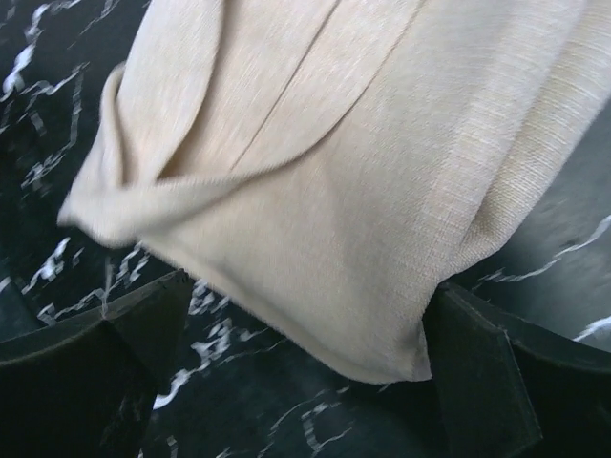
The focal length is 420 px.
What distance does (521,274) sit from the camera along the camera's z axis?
0.464ft

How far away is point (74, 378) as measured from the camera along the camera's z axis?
0.267 feet

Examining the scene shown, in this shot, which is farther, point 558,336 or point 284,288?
point 284,288

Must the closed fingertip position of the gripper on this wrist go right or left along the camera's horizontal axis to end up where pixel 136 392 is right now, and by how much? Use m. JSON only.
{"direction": "left", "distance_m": 0.042}

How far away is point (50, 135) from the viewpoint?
22.9 cm

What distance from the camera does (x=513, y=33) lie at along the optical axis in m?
0.12

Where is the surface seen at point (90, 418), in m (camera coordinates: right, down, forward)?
(-0.044, 0.039, 0.086)

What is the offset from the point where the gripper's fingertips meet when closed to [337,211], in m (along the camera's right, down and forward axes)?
(0.013, -0.026, 0.002)

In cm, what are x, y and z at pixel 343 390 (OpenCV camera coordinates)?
(1.5, 6.6, 16.7)

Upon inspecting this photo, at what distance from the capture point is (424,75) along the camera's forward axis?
137 mm

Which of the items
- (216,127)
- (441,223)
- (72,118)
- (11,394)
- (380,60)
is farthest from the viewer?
(72,118)

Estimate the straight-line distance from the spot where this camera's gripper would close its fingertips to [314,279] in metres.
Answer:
0.007

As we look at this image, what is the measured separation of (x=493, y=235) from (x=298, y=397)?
104 mm

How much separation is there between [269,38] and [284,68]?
13 millimetres

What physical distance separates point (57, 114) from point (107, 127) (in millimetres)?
74

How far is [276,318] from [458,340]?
3.31 inches

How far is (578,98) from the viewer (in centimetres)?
11.9

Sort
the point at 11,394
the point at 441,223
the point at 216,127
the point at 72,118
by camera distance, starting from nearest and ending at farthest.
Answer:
the point at 11,394, the point at 441,223, the point at 216,127, the point at 72,118

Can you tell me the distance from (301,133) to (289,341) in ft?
0.28

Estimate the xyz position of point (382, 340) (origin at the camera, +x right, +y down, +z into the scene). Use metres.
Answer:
(0.026, 0.037, 0.136)

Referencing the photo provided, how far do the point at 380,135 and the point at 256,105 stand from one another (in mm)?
53

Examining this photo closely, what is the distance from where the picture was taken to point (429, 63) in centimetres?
13.7

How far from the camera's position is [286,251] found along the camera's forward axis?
0.16m

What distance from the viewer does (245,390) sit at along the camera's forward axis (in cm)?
18.5

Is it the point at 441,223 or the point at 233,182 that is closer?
the point at 441,223

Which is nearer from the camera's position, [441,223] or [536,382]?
[536,382]

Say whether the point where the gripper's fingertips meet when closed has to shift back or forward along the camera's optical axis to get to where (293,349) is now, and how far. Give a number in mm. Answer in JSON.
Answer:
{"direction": "forward", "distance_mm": 26}
